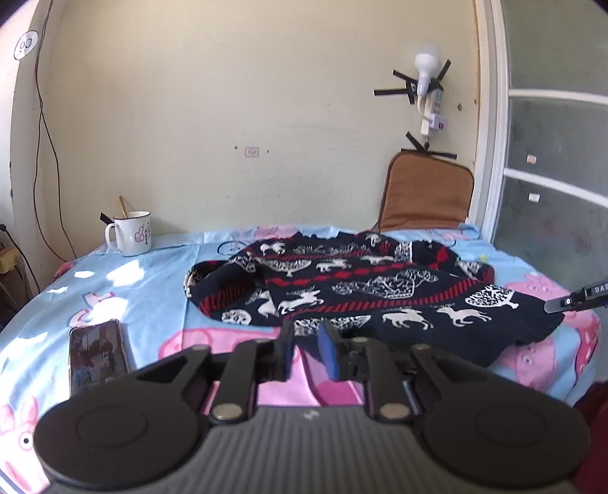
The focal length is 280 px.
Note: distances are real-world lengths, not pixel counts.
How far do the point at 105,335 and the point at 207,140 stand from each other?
47.6cm

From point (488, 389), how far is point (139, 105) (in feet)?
2.369

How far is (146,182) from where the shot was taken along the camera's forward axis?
0.561 metres

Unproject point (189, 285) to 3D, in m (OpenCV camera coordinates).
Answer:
(-0.170, 0.035, 0.372)

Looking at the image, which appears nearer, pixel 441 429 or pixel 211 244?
pixel 441 429

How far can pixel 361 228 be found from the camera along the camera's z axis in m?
0.778

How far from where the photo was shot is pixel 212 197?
62.8 centimetres

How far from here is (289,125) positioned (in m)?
0.615

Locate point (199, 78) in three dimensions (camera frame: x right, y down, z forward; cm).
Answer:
(-25.2, -41.1, 50.7)

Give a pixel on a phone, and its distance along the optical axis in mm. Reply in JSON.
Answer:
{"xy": [97, 357], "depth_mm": 231}

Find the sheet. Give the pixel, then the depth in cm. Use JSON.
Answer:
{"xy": [144, 289], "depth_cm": 39.0}

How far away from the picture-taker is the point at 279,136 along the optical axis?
0.620m

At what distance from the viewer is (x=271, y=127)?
23.81 inches

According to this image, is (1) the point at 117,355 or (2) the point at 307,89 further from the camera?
(2) the point at 307,89

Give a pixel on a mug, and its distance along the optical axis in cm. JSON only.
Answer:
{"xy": [133, 238], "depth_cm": 50.9}

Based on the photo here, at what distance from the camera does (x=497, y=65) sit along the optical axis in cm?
62.6

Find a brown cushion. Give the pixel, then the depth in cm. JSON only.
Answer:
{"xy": [426, 194], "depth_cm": 77.3}

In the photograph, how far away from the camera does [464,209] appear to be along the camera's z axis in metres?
0.850

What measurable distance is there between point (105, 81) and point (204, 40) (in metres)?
0.252

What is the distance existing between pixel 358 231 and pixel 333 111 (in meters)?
0.332

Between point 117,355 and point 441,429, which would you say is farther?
point 117,355
